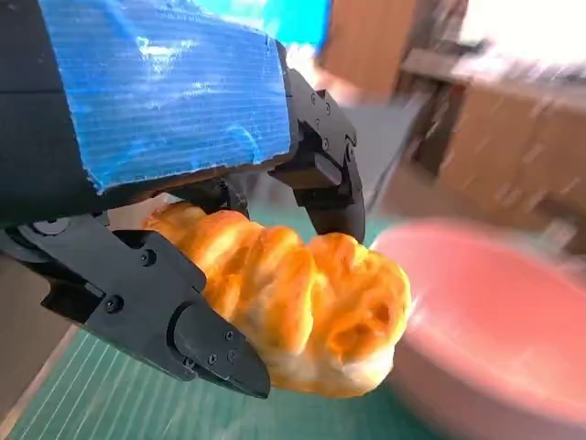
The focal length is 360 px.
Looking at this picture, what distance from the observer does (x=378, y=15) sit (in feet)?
9.00

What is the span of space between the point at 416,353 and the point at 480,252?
7.37 inches

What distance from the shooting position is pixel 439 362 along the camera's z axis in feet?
0.64

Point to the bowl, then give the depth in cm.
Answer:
[495,312], 33.9 cm

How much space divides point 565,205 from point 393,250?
6.185 feet

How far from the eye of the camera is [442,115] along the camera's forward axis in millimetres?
2757

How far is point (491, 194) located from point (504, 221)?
7.12 inches

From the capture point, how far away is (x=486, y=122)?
2.25 meters

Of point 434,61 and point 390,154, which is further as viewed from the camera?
point 434,61

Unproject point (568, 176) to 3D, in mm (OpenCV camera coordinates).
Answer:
(1343, -223, 1728)

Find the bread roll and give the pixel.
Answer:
(302,312)

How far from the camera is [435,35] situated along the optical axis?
2939mm

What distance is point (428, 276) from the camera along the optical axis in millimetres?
349

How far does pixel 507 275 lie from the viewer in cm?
33.8

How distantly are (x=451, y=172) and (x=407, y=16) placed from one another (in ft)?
4.30

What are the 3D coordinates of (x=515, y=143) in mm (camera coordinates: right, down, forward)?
(1275, -450, 2033)

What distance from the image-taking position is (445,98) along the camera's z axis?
108.32 inches

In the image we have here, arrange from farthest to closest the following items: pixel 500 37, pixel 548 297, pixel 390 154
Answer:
pixel 500 37
pixel 390 154
pixel 548 297

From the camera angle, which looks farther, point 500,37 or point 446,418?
point 500,37
